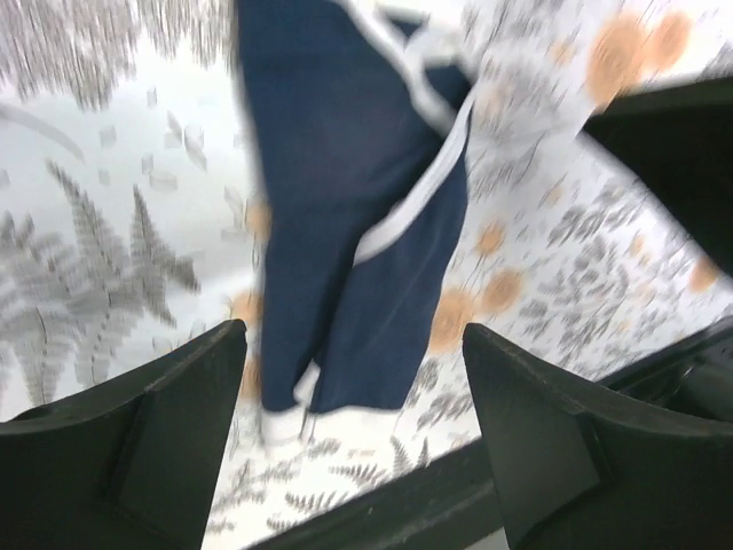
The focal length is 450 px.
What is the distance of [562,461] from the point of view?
79 mm

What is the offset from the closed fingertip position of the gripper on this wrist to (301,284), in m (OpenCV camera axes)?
(-0.024, -0.015, 0.059)

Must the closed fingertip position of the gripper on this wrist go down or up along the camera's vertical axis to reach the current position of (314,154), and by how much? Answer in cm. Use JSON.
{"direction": "up", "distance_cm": 7.1}

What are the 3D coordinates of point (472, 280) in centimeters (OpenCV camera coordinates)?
(6.7, 0.1, 26.1)

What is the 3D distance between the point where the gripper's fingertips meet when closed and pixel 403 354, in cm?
9.2

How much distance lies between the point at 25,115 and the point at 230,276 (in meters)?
0.093

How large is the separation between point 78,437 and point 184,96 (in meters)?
0.140

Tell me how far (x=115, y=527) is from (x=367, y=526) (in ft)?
0.894

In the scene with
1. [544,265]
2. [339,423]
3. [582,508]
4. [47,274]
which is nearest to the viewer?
[582,508]

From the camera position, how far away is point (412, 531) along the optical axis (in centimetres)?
33.2

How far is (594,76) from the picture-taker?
0.242 metres

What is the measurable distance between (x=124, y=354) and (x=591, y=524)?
0.606 feet

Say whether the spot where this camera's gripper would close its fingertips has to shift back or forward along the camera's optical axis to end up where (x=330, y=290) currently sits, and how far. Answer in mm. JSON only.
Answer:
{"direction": "forward", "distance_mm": 63}

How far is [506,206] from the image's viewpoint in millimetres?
251

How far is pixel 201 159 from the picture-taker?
177mm

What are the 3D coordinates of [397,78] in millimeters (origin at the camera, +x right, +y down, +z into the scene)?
(18, -87, 194)

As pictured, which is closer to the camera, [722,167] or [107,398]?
[107,398]

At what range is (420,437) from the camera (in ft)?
0.968

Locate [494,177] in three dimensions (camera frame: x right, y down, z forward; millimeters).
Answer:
(73, -55, 240)

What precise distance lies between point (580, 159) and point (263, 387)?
0.218 m

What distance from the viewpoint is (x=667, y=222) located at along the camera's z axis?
32.0 cm

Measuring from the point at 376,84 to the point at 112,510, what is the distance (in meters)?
0.177

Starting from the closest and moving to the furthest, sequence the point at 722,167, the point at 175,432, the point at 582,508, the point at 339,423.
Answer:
the point at 582,508
the point at 175,432
the point at 722,167
the point at 339,423

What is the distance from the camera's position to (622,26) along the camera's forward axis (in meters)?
0.237

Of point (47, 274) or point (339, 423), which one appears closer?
point (47, 274)

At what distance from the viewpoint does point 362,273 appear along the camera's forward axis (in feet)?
0.644

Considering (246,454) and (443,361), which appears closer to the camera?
(246,454)
